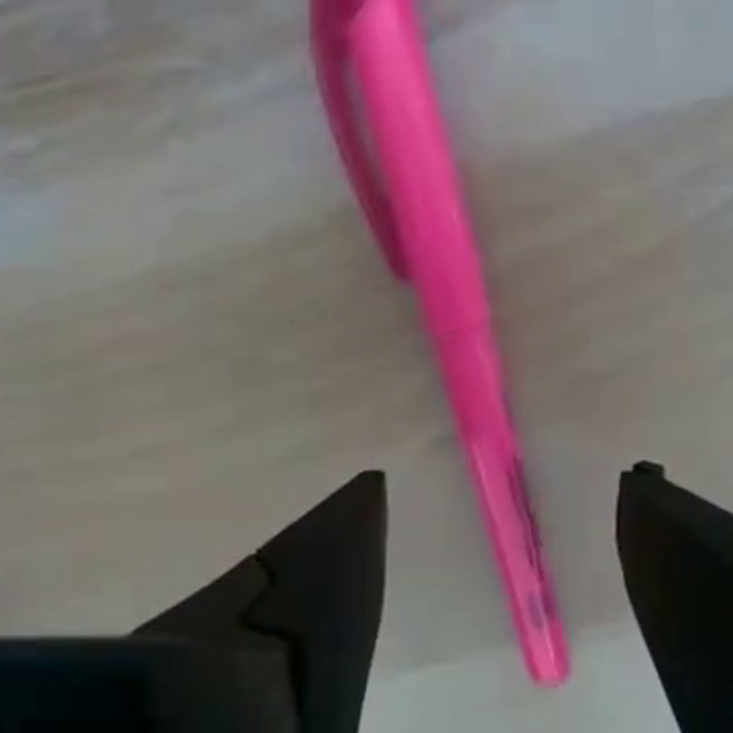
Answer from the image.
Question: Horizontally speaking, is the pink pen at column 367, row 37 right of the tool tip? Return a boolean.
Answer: False

